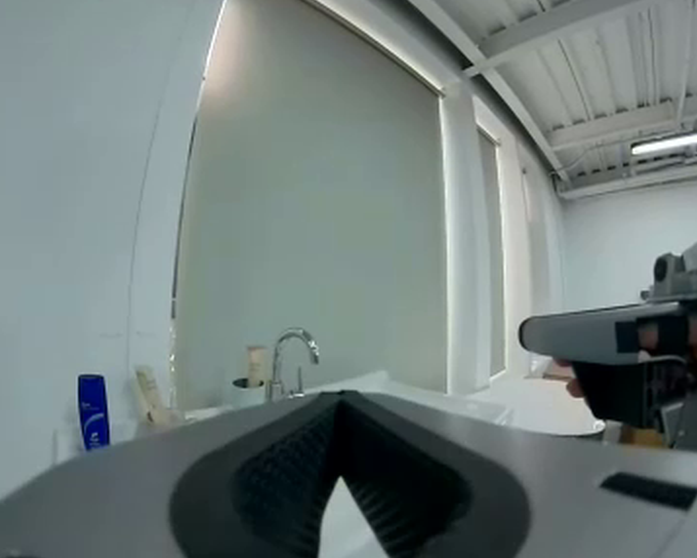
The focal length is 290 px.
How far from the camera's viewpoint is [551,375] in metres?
1.873

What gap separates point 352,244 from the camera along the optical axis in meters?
1.197

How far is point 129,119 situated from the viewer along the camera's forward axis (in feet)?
1.734

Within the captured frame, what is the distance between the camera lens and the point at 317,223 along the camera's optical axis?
1.078 m

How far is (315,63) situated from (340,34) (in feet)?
1.058

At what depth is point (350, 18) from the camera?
1207 mm

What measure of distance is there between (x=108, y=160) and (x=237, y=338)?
599mm

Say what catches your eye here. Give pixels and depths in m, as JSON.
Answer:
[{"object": "cup", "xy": [248, 395], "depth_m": 0.629}]

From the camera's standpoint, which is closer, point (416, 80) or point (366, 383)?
point (366, 383)

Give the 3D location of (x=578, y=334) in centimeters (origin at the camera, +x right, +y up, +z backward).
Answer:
(14.0, -3.6, -15.5)

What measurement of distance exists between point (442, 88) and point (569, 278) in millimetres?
3170

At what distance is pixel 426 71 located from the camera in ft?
5.327

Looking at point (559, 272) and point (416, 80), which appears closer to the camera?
point (416, 80)

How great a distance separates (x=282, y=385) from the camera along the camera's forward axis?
2.396 feet

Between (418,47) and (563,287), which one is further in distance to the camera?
(563,287)

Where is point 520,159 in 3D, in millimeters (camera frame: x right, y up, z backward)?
(1628, 1102, -2425)

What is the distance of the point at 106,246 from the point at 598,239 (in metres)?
4.747

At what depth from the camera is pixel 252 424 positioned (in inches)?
3.21
